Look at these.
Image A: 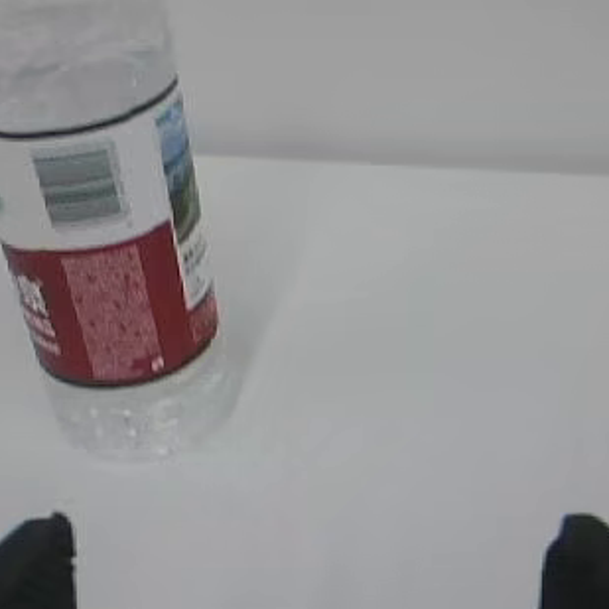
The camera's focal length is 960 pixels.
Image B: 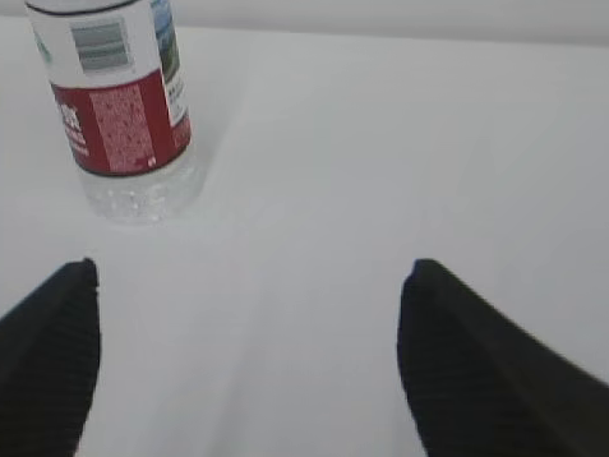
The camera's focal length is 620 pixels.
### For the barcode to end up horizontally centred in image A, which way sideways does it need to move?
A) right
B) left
A)

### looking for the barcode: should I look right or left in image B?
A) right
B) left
B)

